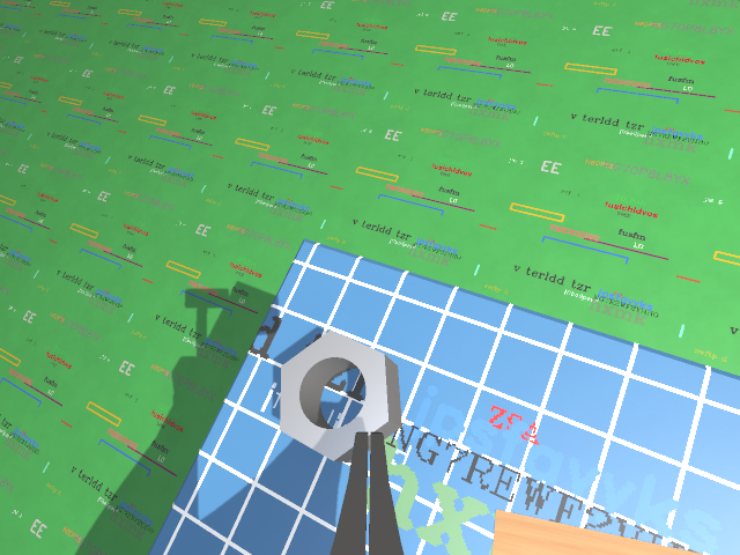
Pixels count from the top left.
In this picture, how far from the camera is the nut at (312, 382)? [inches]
It's about 7.2 in away.

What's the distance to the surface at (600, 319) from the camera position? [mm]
It's about 844 mm away.

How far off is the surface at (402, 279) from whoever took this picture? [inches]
Maybe 7.9 in.

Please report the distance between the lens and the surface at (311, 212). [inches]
Maybe 42.9 in.

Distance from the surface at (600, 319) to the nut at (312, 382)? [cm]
Approximately 77.9 cm.

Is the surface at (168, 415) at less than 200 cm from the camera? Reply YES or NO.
YES.

